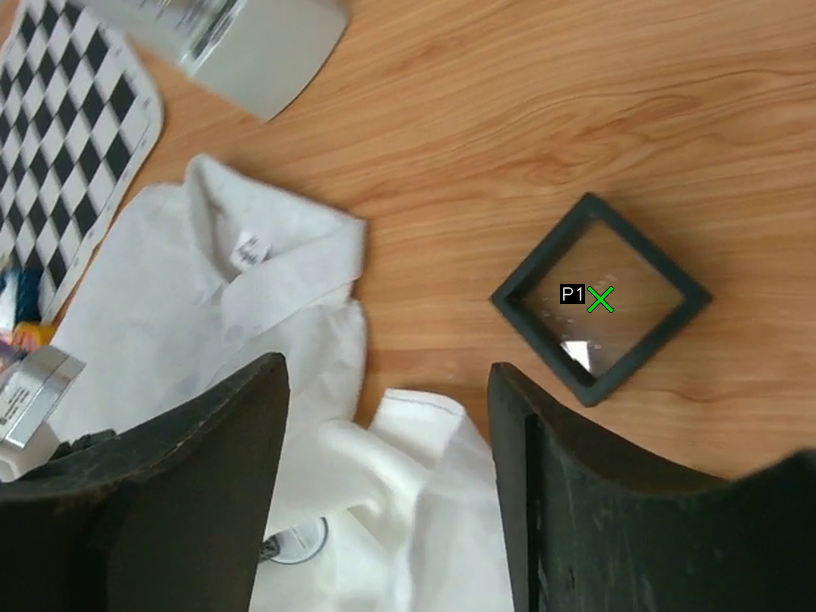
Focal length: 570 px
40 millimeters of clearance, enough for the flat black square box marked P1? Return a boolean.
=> false
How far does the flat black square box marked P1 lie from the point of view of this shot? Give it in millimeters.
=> approx. 264 millimeters
